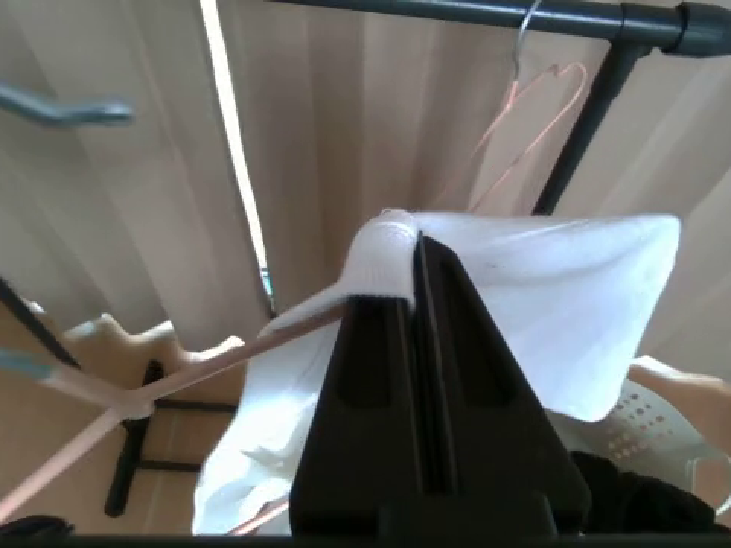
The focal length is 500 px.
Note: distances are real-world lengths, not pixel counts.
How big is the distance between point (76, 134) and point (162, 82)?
20.0 centimetres

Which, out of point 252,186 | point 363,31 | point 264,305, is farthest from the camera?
point 264,305

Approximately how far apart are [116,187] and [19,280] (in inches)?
22.39

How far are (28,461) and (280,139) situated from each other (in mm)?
1116

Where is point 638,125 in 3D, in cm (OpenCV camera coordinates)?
(38.8, -21.1, 68.8)

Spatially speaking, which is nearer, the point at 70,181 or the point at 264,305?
the point at 70,181

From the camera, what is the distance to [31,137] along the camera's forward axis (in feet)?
2.647

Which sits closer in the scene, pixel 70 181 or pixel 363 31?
pixel 363 31

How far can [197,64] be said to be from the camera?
0.688 m

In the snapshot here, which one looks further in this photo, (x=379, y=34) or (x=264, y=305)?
(x=264, y=305)

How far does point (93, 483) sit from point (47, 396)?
0.984 feet

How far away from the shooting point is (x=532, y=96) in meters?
0.668

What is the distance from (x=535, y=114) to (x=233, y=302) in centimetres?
83.3

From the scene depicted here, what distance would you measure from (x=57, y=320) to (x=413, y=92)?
1235mm

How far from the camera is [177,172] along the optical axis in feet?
2.854

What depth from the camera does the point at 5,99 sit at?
71.9 centimetres

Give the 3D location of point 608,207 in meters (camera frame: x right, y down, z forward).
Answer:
(0.421, -0.115, 0.843)

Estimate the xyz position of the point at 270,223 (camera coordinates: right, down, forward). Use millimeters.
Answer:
(-189, -101, 970)

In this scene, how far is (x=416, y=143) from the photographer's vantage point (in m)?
0.786

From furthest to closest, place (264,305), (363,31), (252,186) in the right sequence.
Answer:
(264,305) > (252,186) > (363,31)

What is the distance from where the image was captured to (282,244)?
3.388ft

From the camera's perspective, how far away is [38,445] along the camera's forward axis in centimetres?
128.8

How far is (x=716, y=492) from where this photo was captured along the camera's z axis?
40.76 inches
